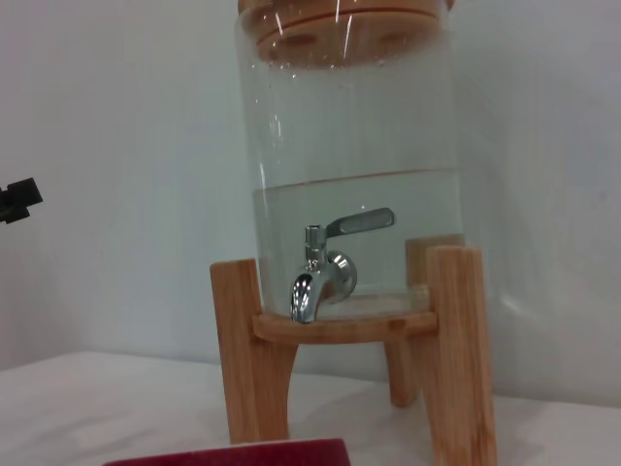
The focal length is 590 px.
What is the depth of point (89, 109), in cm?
81.1
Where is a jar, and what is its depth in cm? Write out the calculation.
Pixel: (347, 99)
Opposite edges: (250, 162), (455, 153)
Apparent span = sqrt((455 - 250)**2 + (162 - 153)**2) = 205 px
Real span ~ 14.3 cm
Distance = focal length * real span / apparent span = 590 * 14.3 / 205 = 41.2 cm
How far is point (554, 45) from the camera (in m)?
0.46
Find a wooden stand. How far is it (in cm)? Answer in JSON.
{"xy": [437, 347], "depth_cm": 36.9}
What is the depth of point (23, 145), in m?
0.92
